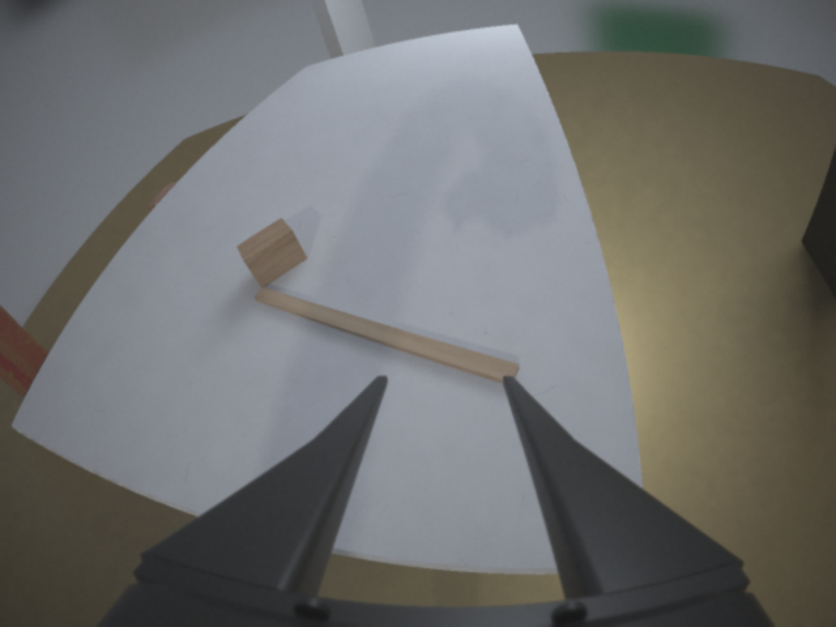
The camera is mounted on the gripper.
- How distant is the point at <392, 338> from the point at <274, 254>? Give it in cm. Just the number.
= 18.2
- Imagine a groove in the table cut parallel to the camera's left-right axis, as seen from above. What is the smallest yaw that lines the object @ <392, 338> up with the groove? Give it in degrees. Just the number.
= 29
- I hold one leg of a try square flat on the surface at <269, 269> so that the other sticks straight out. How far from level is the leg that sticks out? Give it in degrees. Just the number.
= 0
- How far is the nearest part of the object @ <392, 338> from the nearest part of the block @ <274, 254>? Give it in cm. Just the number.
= 0.7
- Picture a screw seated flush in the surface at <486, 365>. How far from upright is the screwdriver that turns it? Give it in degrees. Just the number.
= 0
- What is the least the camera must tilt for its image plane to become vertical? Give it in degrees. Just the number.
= 47
